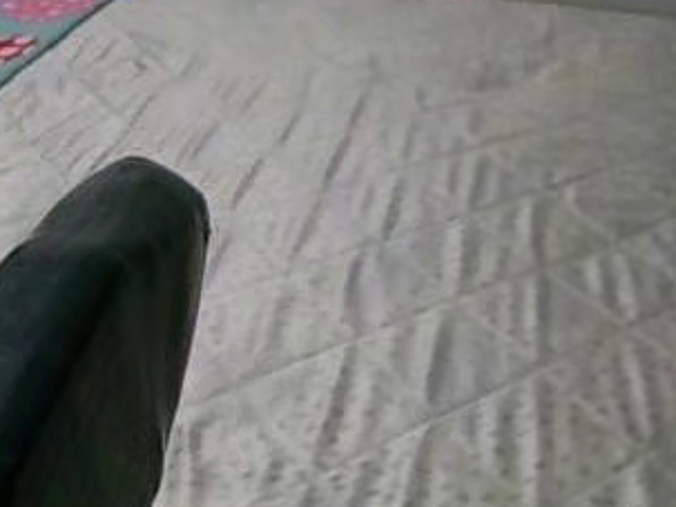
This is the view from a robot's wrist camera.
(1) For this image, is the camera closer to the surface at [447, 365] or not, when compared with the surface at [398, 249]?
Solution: yes
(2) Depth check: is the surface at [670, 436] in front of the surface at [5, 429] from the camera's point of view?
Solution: no
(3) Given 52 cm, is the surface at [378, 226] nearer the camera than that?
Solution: no
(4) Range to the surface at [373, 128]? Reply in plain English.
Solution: Around 94.2 cm.
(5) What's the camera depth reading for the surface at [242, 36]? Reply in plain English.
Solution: Depth: 112.7 cm.
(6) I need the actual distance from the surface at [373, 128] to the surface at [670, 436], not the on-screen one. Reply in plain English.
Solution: Straight line: 46.0 cm.
